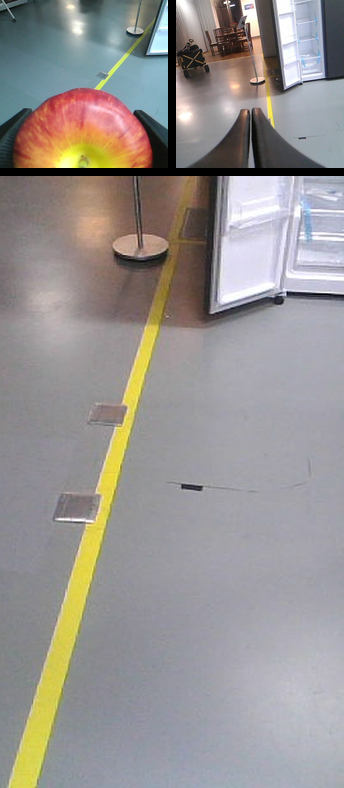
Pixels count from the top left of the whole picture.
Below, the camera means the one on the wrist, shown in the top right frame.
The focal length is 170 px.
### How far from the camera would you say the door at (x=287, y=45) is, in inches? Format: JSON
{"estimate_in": 89.1}

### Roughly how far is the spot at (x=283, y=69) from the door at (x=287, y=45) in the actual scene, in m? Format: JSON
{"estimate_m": 0.319}

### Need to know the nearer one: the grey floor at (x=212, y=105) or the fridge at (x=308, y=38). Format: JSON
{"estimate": "grey floor"}

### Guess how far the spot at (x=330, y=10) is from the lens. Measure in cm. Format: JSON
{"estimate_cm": 226.4}

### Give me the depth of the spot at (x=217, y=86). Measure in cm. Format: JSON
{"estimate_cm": 321.0}

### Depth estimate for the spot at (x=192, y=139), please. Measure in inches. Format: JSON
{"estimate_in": 69.7}

